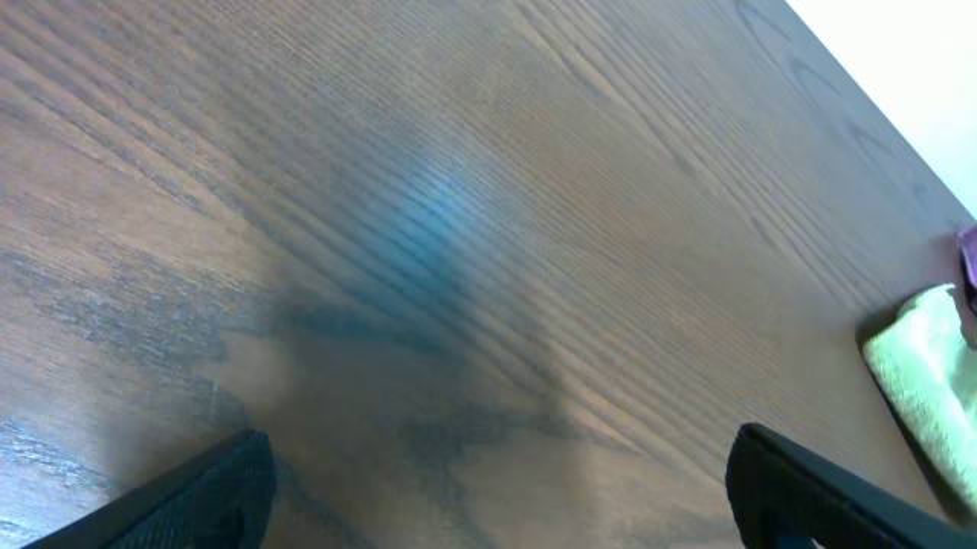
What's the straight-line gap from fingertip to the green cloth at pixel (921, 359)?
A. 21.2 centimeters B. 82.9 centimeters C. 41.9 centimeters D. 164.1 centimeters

C

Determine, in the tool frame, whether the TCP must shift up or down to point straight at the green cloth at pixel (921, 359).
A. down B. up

A

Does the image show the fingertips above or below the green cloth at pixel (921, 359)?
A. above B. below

B

